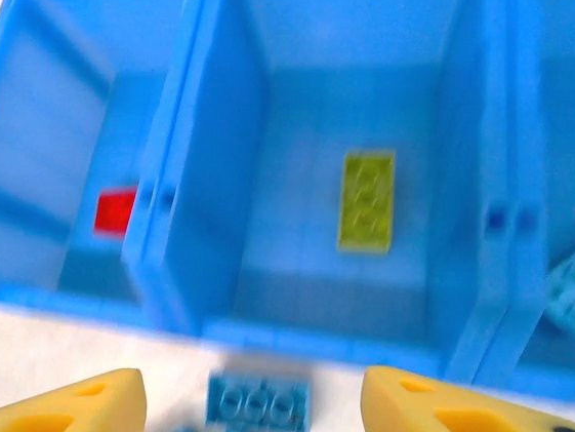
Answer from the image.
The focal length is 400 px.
Input: Moving the red brick seen at (115,209) horizontally to reach the blue tray seen at (220,193): right or left?
(a) left
(b) right
Output: b
Input: Seen in this image, does the gripper lie right or left of the green brick seen at (368,201)?
(a) left
(b) right
Output: a
